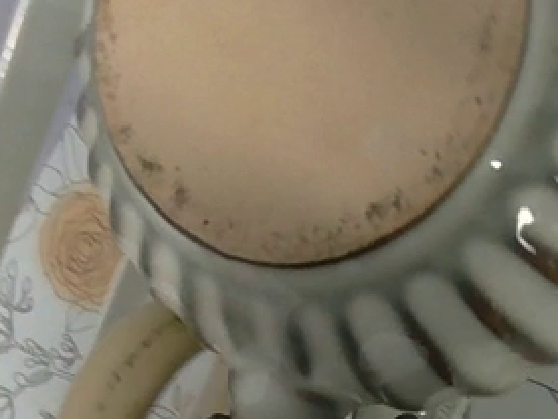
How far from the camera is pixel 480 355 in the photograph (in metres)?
0.101

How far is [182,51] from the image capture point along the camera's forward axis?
0.373ft

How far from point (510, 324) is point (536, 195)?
15mm

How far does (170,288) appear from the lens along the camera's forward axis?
0.117 meters

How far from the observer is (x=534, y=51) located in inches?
3.75

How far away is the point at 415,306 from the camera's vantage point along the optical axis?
0.102m

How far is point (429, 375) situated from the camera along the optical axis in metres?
0.104

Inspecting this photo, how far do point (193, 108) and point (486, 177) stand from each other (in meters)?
0.038

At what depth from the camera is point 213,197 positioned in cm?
11.1

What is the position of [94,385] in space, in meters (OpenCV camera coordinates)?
(-0.031, 0.030, 0.145)

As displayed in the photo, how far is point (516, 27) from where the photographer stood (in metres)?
0.096

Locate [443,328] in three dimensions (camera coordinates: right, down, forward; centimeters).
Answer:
(1.9, 1.4, 10.1)

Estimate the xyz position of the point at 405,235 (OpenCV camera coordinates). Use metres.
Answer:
(0.015, 0.003, 0.101)

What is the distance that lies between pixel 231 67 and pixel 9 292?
21.5 cm

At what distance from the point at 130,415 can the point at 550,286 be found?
0.077 metres

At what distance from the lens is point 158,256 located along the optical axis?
117 mm
